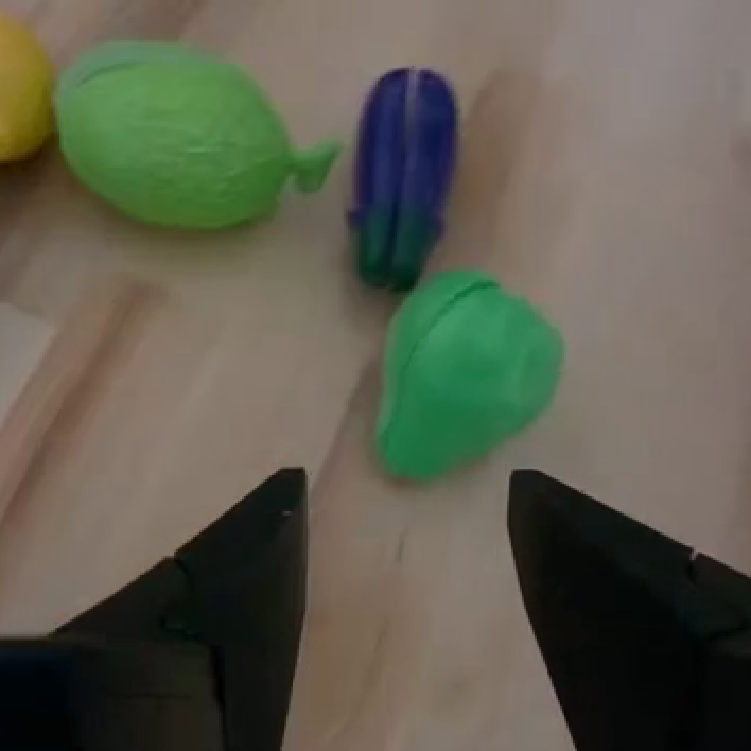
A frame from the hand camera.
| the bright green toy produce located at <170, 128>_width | 72 millimetres |
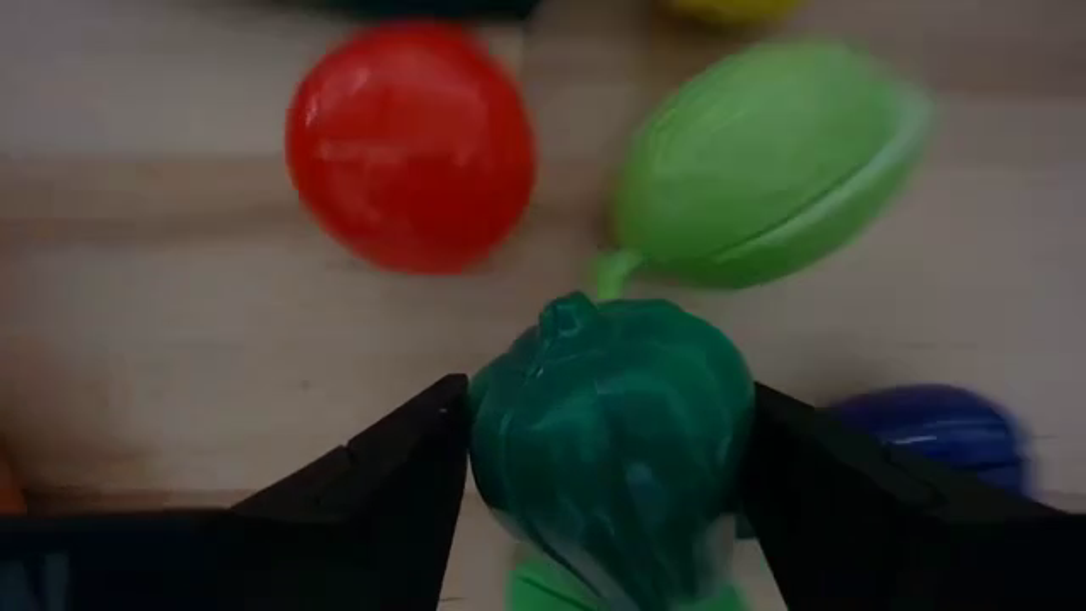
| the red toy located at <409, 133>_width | 49 millimetres |
